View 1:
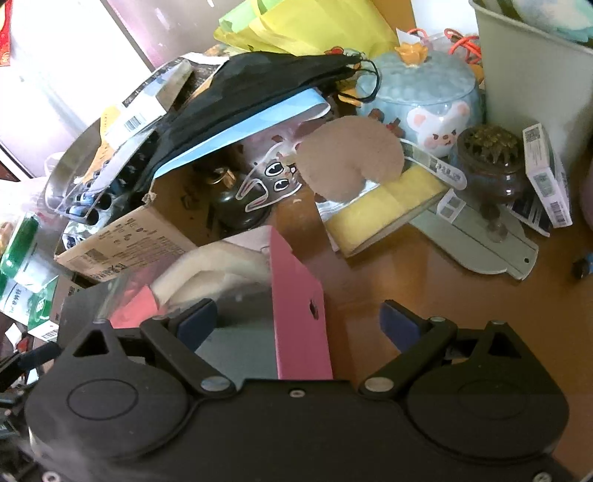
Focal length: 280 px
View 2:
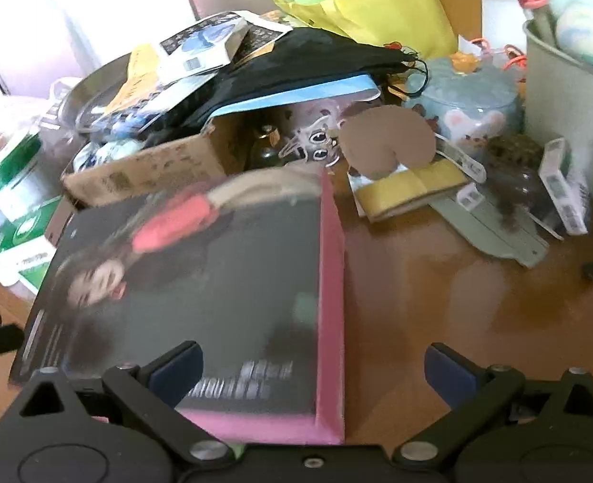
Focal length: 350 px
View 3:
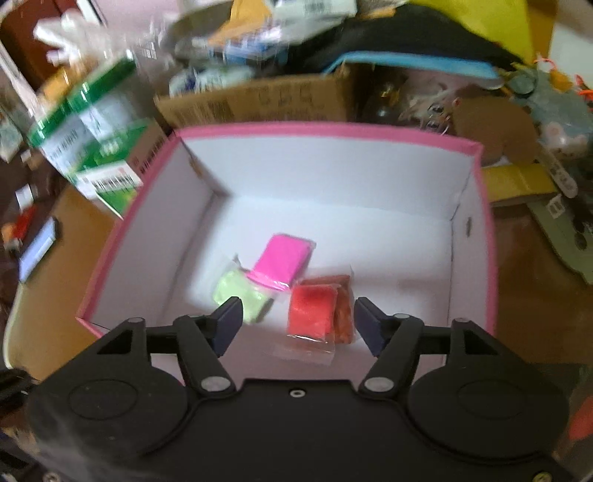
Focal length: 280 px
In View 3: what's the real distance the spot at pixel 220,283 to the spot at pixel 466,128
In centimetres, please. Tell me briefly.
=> Approximately 30.1 centimeters.
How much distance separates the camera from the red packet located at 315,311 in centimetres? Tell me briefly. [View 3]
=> 20.2 centimeters from the camera.
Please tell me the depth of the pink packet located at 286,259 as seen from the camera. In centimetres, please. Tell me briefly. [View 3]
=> 24.3 centimeters or so.
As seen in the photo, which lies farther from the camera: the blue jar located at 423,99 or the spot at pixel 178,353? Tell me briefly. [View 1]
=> The blue jar located at 423,99 is more distant.
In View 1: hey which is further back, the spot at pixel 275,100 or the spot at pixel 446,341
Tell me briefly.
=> That would be the spot at pixel 275,100.
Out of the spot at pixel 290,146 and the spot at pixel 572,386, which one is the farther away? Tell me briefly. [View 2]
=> The spot at pixel 290,146 is further away.
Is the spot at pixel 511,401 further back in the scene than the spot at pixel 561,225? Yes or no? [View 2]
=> no
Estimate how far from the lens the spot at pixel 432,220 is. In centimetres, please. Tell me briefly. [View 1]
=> The spot at pixel 432,220 sits about 24.5 centimeters away.
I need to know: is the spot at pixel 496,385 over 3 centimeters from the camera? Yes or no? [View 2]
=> yes
